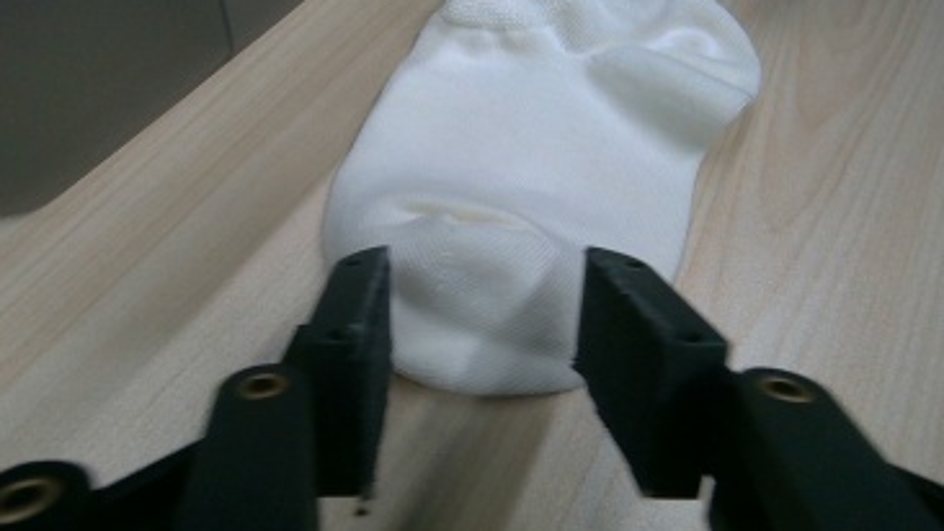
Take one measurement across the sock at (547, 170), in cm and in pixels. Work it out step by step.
Physical size ≈ 8.6 cm
Edges: (390, 83), (681, 245)
Size in the image = √((681 − 390)² + (245 − 83)²) = 333 px
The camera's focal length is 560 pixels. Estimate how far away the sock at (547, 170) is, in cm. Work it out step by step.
Depth = focal length × physical size ÷ size in the image = 560 × 8.6 ÷ 333 = 14.5 cm
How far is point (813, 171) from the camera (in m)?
0.15
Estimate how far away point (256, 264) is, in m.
0.13
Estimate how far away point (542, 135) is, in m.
0.15
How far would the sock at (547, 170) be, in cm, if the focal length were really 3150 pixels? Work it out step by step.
Depth = focal length × physical size ÷ size in the image = 3150 × 8.6 ÷ 333 = 81.4 cm
